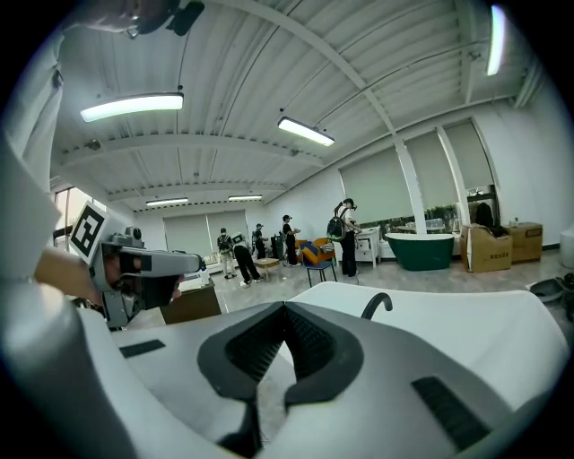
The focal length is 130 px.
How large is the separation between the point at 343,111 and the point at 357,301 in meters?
2.64

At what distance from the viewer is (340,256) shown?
3170 millimetres

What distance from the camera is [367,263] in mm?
2834

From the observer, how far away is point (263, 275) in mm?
3468

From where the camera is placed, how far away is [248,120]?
5.335ft

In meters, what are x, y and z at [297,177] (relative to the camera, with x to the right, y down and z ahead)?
(0.314, -1.766, 4.104)

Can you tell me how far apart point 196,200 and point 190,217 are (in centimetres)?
65.7

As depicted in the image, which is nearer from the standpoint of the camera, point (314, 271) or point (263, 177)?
point (314, 271)

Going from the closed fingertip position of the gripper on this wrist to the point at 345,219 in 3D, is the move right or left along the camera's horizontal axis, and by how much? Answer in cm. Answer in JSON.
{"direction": "right", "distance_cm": 100.5}

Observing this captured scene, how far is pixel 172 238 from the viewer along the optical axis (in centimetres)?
373.1

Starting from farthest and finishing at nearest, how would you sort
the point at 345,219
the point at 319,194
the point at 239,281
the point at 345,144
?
the point at 319,194 > the point at 239,281 > the point at 345,144 > the point at 345,219

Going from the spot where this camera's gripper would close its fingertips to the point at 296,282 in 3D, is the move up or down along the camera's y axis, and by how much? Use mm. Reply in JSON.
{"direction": "down", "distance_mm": 955}

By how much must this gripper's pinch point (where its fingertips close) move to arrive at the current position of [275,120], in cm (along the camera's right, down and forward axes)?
(-17.4, -181.2, 163.6)

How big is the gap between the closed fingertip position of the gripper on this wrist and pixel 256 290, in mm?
2789

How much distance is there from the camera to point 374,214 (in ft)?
9.40

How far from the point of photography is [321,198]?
3.90 m

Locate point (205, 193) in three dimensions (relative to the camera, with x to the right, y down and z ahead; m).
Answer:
(-2.484, -1.233, 3.675)

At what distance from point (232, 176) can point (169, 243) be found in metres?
3.14

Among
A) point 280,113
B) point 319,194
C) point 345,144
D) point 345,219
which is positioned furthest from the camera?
point 319,194

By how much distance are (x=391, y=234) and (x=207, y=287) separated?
301.0 centimetres

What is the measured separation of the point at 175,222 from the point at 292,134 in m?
4.46

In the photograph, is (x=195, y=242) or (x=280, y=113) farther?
(x=195, y=242)

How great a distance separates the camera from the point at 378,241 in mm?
2699

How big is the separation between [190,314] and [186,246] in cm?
418.0

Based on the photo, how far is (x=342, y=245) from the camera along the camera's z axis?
237.1cm

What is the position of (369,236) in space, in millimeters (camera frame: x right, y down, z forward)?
(1644, 53, 2456)

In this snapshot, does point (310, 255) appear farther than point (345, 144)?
No
